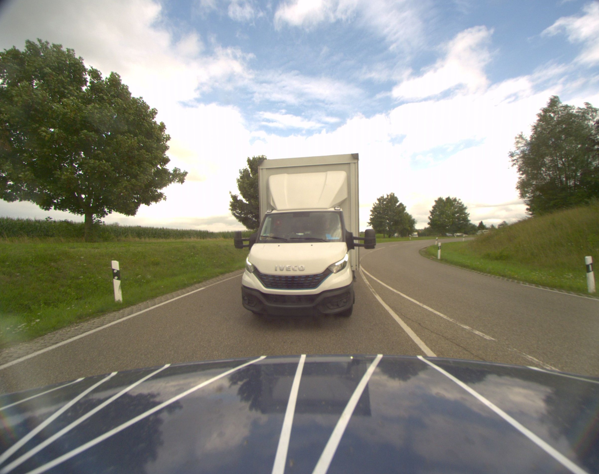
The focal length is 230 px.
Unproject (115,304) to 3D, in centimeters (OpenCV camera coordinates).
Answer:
(-427, 158, 533)

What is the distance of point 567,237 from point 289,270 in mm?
16551

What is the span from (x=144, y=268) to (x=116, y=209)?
7254 millimetres

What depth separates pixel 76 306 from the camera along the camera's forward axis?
6.02 metres

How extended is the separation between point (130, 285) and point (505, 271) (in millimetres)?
15718

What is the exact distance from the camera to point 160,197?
1539 centimetres

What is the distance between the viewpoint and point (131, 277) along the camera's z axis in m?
8.19

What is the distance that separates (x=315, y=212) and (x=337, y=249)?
1.33 metres

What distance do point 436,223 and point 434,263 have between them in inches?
2169

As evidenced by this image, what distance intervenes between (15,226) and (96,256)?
707 inches

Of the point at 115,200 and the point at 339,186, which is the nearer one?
the point at 339,186

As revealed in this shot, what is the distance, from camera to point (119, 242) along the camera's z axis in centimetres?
1517

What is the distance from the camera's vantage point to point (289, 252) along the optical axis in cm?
417

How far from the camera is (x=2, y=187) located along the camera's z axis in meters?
12.5

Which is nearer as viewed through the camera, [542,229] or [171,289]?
[171,289]

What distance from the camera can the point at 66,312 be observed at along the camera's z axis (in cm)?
546

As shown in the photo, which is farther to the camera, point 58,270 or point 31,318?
point 58,270

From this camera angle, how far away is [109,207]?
45.1ft

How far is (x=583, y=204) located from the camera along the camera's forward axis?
1698cm

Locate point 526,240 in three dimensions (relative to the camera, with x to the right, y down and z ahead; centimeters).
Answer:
(1418, 24, 1379)

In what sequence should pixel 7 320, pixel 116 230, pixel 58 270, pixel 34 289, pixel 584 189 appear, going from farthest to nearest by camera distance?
pixel 116 230 > pixel 584 189 > pixel 58 270 > pixel 34 289 > pixel 7 320

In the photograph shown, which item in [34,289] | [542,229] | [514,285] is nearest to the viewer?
[34,289]

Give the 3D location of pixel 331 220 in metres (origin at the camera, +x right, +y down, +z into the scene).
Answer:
(0.79, -0.40, 5.50)
